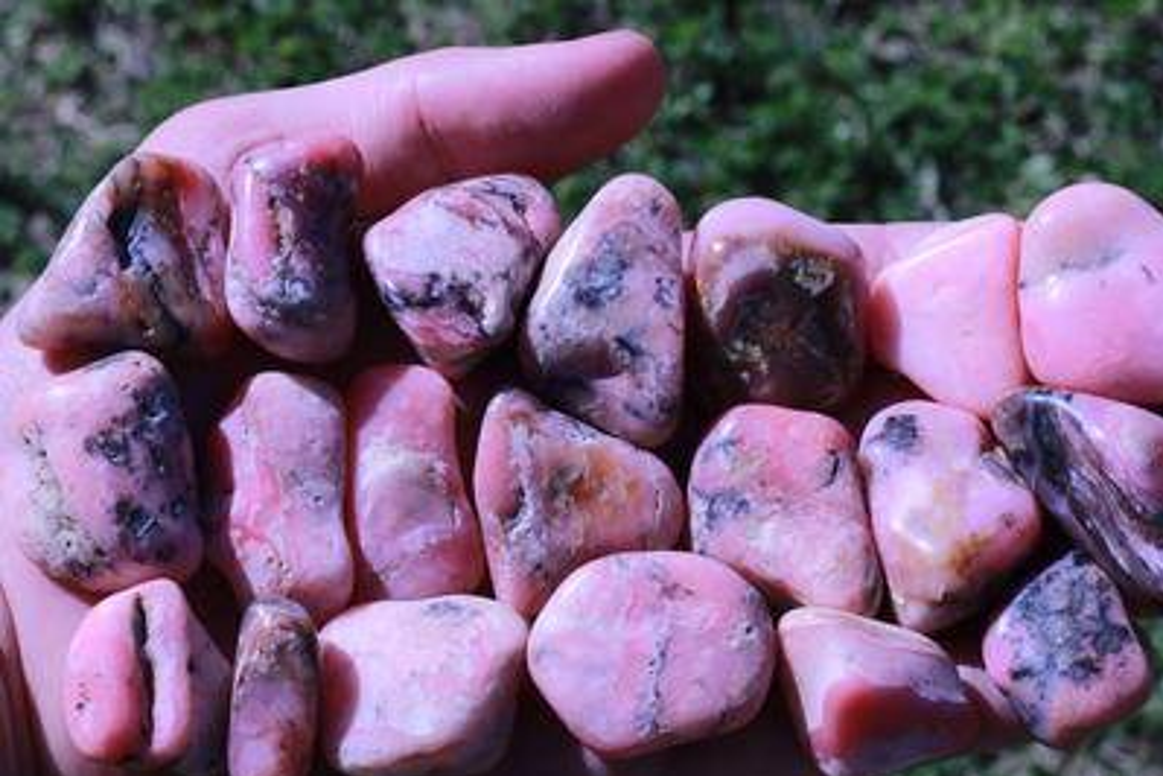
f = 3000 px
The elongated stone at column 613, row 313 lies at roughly 15.7 inches from the camera.
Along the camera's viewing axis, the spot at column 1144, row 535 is 15.4 inches out.
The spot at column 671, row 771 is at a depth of 15.9 inches.
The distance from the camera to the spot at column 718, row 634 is 15.3 inches.
